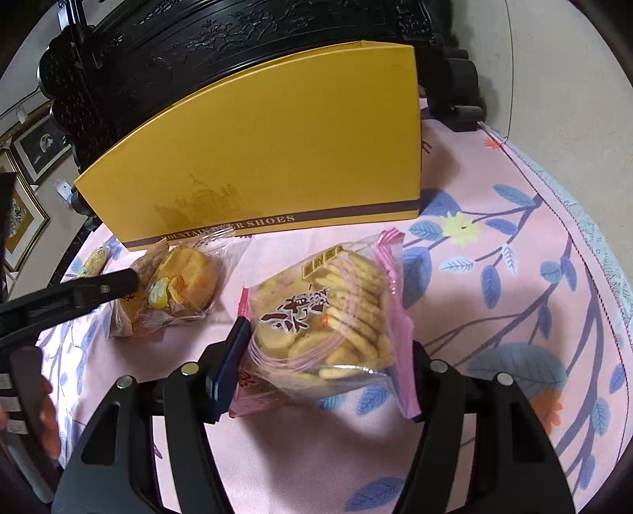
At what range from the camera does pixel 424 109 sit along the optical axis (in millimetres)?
309

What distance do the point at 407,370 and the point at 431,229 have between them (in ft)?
0.371

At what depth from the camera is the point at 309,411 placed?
103 millimetres

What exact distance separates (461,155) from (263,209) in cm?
21.2

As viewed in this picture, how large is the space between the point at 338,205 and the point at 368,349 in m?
0.106

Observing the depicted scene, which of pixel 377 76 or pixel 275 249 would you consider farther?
pixel 275 249

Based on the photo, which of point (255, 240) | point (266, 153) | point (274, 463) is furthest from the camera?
point (255, 240)

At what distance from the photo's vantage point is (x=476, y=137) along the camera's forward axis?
0.764 ft

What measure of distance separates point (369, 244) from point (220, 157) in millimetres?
106

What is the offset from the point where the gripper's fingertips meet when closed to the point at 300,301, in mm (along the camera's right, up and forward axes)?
(-8, 18, -21)

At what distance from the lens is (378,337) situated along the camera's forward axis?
9.1 cm

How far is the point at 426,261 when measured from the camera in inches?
5.61

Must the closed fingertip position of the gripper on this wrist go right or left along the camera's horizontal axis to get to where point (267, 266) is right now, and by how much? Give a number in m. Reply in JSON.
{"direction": "left", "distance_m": 0.035}

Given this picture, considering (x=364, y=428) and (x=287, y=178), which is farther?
(x=287, y=178)

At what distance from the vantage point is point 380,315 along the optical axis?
0.099m

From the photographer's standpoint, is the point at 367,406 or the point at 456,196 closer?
the point at 367,406

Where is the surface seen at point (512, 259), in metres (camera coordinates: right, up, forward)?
(0.132, 0.001, 0.125)

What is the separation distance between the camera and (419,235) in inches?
6.15

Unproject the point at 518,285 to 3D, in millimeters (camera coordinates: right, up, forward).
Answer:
(127, -16, 113)

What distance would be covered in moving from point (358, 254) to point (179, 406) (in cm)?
10.2

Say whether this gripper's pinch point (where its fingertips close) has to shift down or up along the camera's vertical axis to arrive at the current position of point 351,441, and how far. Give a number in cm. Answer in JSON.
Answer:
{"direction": "down", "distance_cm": 4.7}

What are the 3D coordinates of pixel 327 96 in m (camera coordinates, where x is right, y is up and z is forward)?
(0.006, 0.087, 0.108)

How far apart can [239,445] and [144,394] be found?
0.204 ft

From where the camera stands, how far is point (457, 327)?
112 mm

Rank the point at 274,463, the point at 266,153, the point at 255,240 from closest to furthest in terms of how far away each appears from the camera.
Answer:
the point at 274,463, the point at 266,153, the point at 255,240

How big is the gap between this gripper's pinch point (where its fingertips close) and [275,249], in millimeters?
73

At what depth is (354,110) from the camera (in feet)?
0.373
